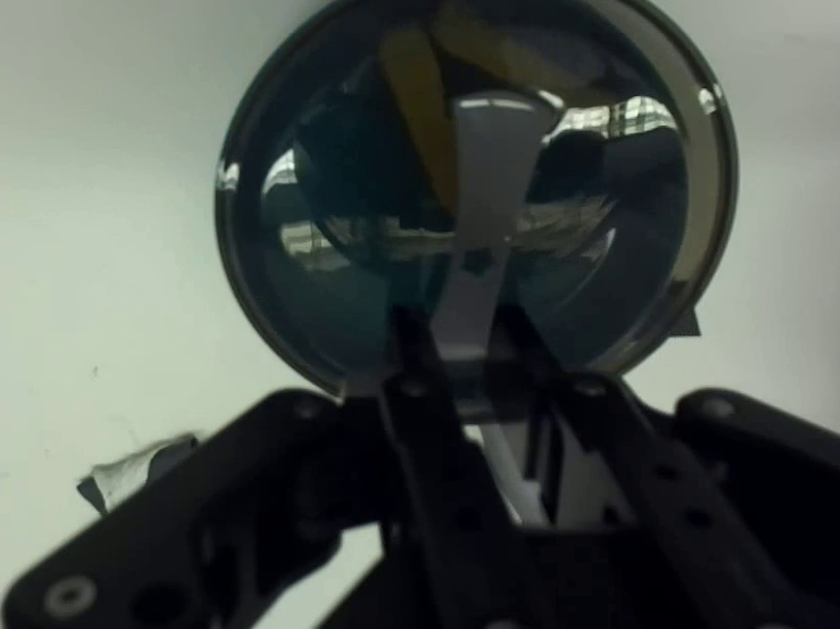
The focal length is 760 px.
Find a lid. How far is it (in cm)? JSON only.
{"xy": [357, 167], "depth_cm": 18.8}
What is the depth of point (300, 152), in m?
0.190
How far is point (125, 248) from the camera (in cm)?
23.1
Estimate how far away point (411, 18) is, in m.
0.180
